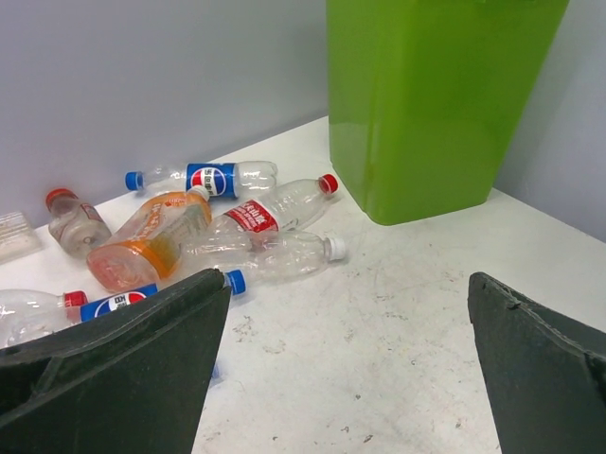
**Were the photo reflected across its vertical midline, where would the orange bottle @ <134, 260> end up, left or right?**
right

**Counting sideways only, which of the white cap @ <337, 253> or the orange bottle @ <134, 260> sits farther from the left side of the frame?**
the white cap

